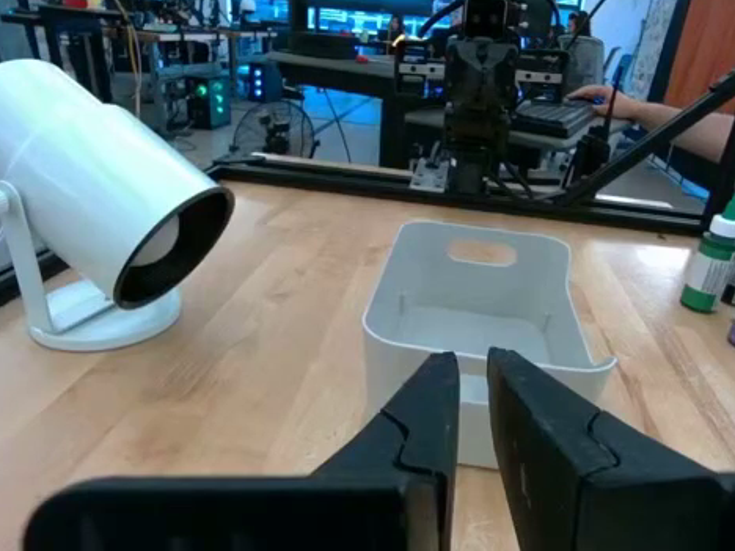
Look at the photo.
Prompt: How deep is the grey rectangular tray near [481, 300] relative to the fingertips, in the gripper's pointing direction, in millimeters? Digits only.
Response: 323

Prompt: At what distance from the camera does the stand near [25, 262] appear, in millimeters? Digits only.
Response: 331

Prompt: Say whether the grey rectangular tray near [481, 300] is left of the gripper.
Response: No

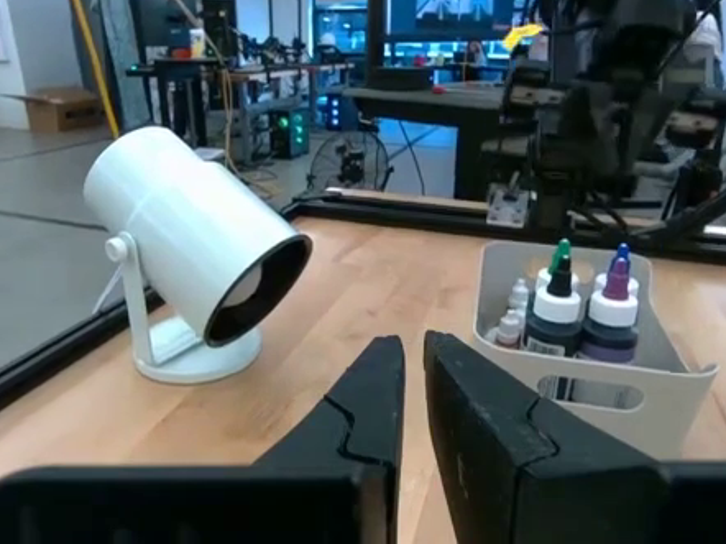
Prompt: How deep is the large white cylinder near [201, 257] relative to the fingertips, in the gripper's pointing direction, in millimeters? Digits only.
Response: 246

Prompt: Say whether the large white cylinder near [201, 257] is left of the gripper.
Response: Yes

